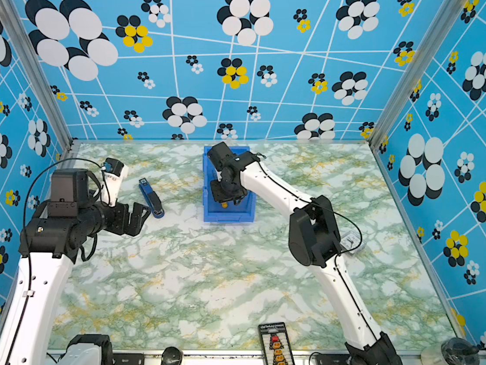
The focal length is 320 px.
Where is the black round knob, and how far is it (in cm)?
(172, 358), 68.0 cm
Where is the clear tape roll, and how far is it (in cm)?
(449, 357), 67.4 cm
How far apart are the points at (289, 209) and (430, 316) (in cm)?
53.0
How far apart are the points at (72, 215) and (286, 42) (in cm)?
79.0
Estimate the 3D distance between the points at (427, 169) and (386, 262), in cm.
31.9
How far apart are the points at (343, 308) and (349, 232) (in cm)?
35.0
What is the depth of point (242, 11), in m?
0.900
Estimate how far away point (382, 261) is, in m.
0.919
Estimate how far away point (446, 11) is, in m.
0.859
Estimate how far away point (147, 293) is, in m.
0.875
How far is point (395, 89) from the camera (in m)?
1.076
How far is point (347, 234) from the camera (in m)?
0.958
